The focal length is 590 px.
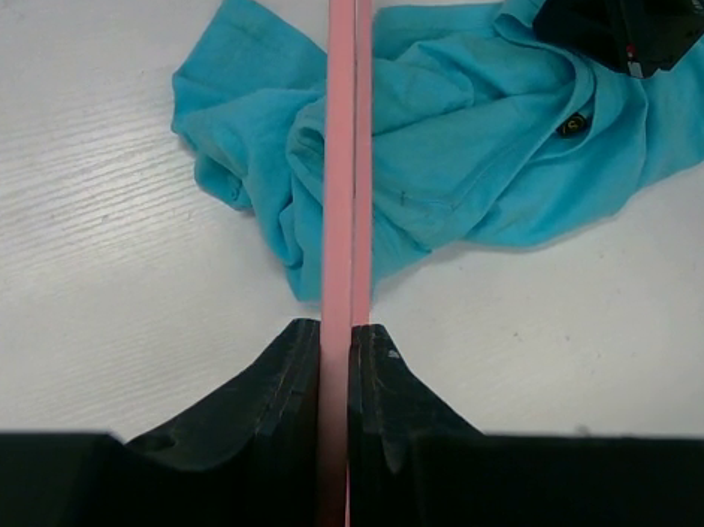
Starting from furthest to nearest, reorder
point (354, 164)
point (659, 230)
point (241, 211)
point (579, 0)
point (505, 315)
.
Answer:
point (659, 230), point (505, 315), point (241, 211), point (579, 0), point (354, 164)

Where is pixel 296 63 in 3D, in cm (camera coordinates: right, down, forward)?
(-3.3, -12.0, 35.2)

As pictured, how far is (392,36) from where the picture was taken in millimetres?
358

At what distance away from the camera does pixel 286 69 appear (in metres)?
0.350

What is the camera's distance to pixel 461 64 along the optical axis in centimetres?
33.2

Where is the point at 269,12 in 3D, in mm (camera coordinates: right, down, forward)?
(-50, -152, 353)

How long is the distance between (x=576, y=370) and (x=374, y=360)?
0.298m

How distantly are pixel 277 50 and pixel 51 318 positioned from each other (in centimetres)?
20.0

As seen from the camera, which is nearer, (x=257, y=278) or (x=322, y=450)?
(x=322, y=450)

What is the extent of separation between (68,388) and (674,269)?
1.260 ft

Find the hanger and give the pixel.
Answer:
[341, 126]

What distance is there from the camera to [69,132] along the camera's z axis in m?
0.326

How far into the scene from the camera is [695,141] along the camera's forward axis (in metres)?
0.371

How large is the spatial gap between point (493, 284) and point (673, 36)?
0.165m

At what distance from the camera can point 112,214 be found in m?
0.326

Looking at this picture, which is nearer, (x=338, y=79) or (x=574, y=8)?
(x=338, y=79)

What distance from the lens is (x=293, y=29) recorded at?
1.162 ft

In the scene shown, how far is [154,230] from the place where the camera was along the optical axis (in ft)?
1.080
